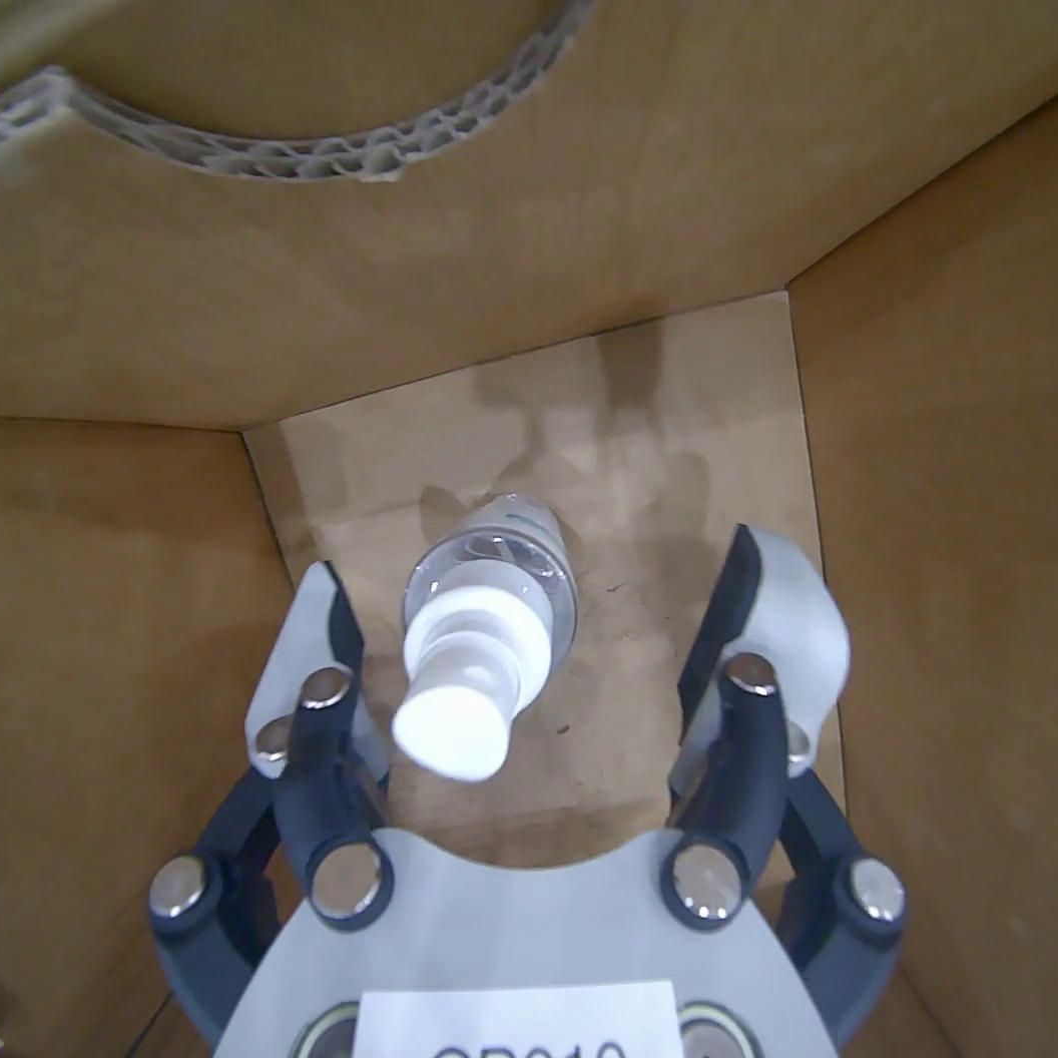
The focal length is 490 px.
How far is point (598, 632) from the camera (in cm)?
21.2
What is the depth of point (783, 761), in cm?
7.1
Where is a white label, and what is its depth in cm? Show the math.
Pixel: (519, 1023)
Edge pixels: (358, 1018), (677, 1018)
Size in pixels = 677 − 358 = 319 px
True size ≈ 3.2 cm
Distance = focal length × true size / size in pixels = 490 × 3.2 / 319 = 4.9 cm
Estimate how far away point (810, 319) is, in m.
0.167
